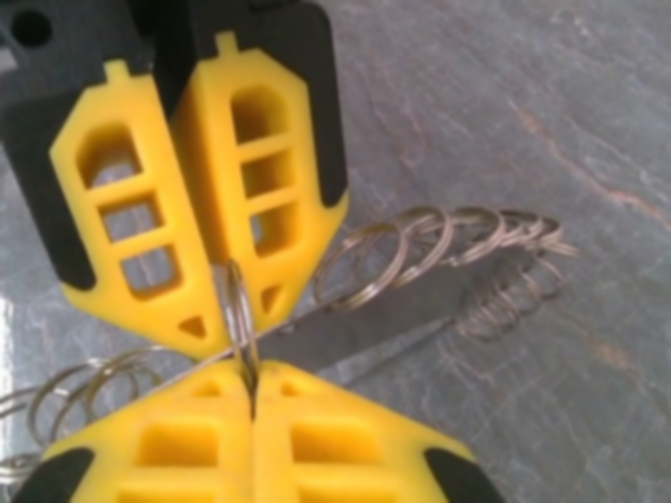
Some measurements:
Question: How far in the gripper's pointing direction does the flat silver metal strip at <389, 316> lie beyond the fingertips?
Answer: 162 millimeters

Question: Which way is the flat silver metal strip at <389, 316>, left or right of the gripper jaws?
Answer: right

